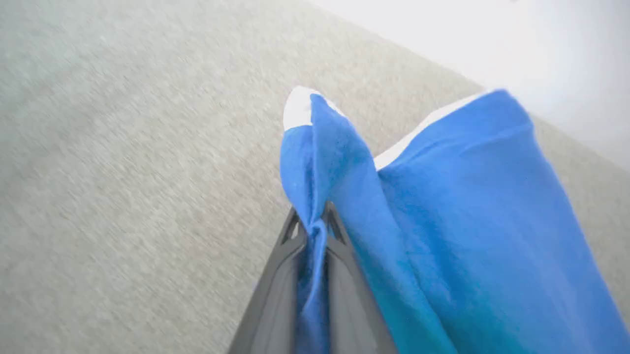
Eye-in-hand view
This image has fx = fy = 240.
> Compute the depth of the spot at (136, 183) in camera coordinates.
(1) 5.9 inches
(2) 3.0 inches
(1) 5.9 inches
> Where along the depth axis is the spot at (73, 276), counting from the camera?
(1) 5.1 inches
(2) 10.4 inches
(1) 5.1 inches
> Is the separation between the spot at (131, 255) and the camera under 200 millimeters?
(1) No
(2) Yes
(2) Yes
